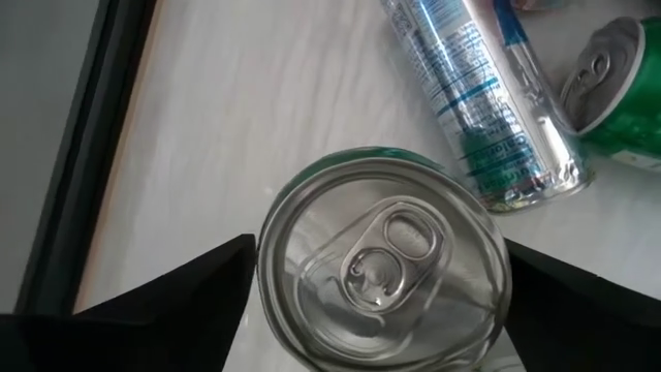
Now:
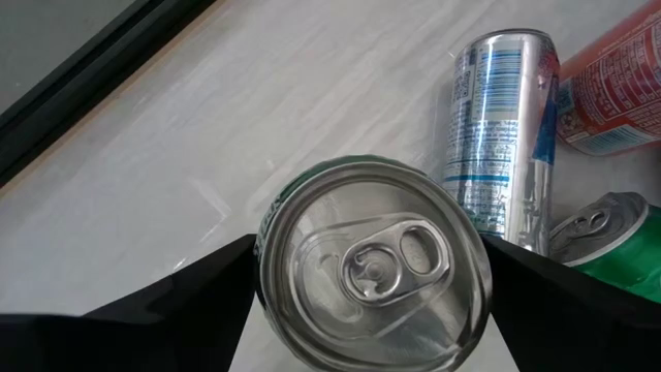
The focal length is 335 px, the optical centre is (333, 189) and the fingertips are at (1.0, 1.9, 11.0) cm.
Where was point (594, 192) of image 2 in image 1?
[579, 41]
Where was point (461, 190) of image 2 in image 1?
[458, 116]
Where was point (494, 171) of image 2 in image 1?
[478, 80]
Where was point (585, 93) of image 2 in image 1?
out of view
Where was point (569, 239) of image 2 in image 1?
[582, 97]
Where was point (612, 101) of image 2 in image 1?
out of view
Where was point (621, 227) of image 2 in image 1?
[626, 59]
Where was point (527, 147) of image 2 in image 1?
[495, 39]
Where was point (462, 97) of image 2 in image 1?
[407, 31]
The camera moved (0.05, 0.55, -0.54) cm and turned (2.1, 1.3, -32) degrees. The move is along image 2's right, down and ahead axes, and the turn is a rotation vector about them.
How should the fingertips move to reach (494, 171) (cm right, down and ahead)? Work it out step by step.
Match in image 1: (478, 80)
Lens distortion: small
With the camera's turn undone = (478, 80) rotated by (-2.1, -1.3, 32) degrees = (500, 183)
Disparity in y = 183 - 171 = 12 px
Pixels from centre = 183 - 189 = -6 px
Depth = (focal length * move down - pixels from centre * move ahead) / disparity = (335 * 0.55 - (-6) * (-0.54)) / 12 = (184.25 - 3.24) / 12 = 181.01 / 12 = 15.1 cm
Right of the camera = (x - centre x) * depth / focal length = (494 - 333) * 15.1 / 335 = 7.3 cm
Down from the camera = (y - centre y) * depth / focal length = (171 - 189) * 15.1 / 335 = -0.8 cm
From the fingertips = (right, down, depth) - fingertips = (7.3, -0.8, 15.1) - (1.0, 1.9, 11.0) = (6.3, -2.7, 4.1) cm
Between the fingers? no
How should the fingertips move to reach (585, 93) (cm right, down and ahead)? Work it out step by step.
Match in image 1: out of view, so can't triangulate
Depth ≈ 16.4 cm
Right of the camera ≈ 12.5 cm
Down from the camera ≈ -4.7 cm
From the fingertips = (right, down, depth) - fingertips = (12.5, -4.7, 16.4) - (1.0, 1.9, 11.0) = (11.5, -6.6, 5.4) cm
Between the fingers? no
